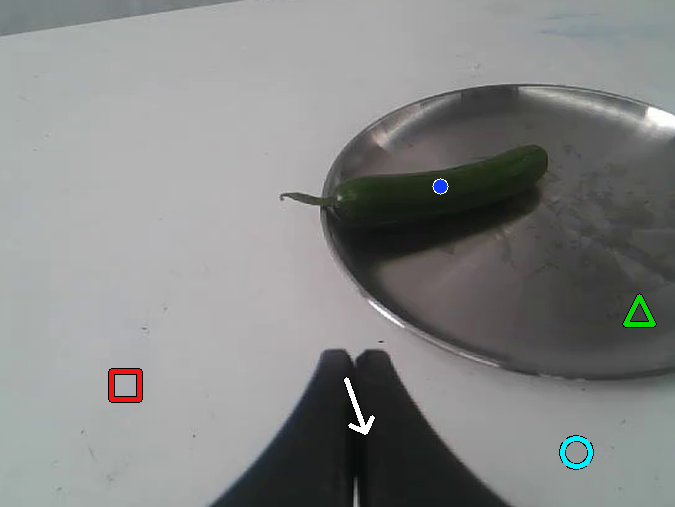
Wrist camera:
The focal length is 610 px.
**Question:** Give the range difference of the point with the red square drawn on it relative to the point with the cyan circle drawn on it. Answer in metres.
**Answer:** 0.042 m.

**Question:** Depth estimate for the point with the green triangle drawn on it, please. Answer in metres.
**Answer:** 0.302 m.

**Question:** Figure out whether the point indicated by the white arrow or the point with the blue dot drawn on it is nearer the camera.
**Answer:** The point indicated by the white arrow.

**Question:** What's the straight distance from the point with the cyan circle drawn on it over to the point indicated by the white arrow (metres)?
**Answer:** 0.195 m.

